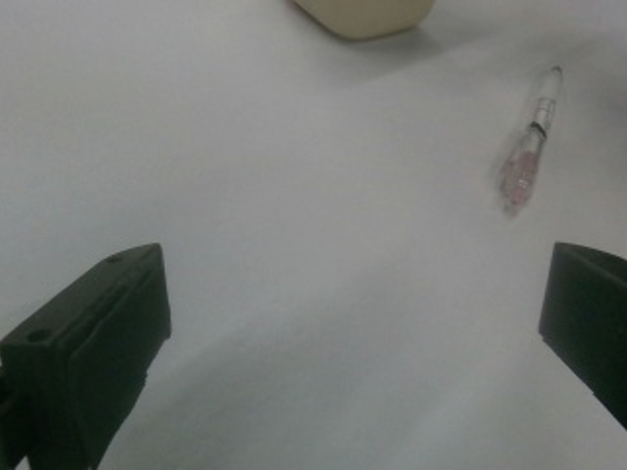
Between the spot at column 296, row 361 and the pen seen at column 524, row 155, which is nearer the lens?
the spot at column 296, row 361

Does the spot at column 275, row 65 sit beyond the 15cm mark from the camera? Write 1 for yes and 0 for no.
1

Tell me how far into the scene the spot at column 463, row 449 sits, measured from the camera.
roughly 12.5cm

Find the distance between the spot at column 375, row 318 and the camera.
roughly 14.6cm

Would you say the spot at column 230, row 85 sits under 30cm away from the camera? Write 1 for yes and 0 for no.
1

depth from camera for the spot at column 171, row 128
roughly 18.3cm

